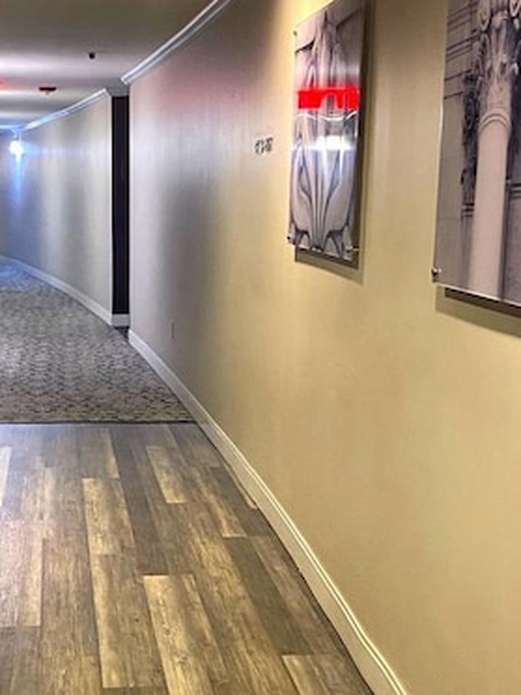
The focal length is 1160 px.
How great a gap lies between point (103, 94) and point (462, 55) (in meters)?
9.29

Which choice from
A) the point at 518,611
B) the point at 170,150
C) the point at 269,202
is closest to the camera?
the point at 518,611

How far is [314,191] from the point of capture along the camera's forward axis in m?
4.12

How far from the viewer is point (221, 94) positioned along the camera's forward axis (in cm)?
628

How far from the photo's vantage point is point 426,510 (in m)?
2.92

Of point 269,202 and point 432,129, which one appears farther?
point 269,202

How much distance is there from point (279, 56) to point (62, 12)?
81.8 inches

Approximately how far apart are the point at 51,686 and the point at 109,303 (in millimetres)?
8626

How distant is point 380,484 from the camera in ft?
11.0

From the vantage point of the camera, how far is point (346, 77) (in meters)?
3.72

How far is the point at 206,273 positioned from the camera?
682 cm

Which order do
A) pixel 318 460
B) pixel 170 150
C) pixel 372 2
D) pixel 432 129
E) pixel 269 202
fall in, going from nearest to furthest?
pixel 432 129 < pixel 372 2 < pixel 318 460 < pixel 269 202 < pixel 170 150

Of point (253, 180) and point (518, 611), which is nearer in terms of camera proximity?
point (518, 611)

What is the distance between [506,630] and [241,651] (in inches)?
56.7

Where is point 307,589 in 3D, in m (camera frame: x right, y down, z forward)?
(0.17, 0.88, 4.21)

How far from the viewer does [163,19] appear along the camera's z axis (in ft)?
22.3

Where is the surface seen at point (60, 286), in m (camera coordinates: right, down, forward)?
(-2.68, -0.81, 15.47)

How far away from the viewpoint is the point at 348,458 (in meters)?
3.73

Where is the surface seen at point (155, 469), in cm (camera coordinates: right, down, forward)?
(-54, 63, 594)

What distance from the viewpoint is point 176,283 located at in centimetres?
800

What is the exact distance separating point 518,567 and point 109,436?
15.2 ft

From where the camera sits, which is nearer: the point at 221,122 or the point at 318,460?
the point at 318,460

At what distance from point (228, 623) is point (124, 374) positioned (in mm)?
5201
